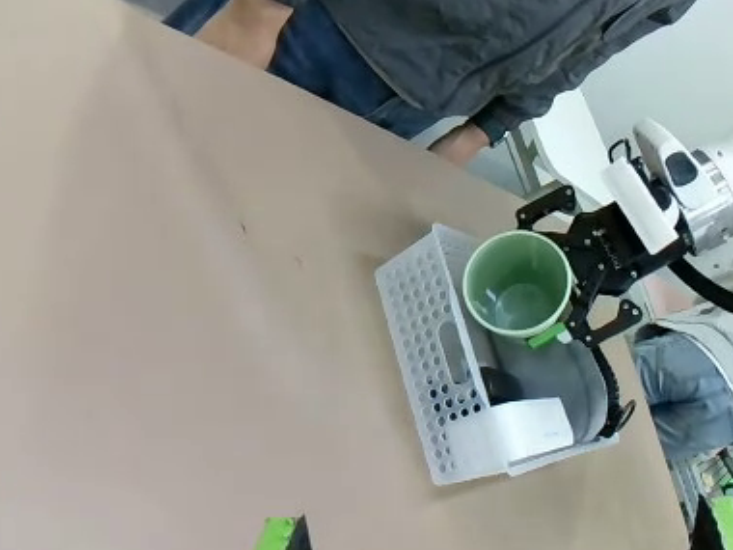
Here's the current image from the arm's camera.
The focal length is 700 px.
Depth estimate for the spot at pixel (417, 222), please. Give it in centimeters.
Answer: 71.5
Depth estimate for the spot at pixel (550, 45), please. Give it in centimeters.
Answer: 72.1
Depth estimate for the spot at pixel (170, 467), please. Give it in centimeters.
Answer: 36.7
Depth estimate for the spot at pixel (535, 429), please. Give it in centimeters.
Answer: 56.2
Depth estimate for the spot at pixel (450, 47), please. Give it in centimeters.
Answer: 73.1
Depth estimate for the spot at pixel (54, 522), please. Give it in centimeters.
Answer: 29.9
